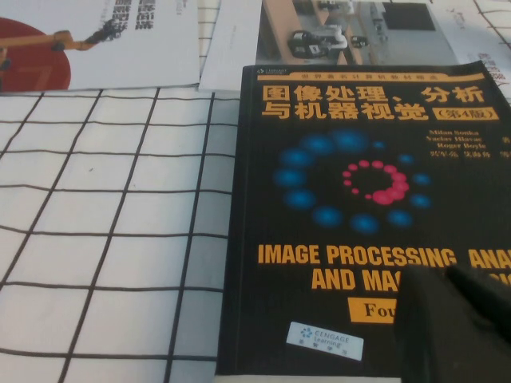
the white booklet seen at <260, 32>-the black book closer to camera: the black book
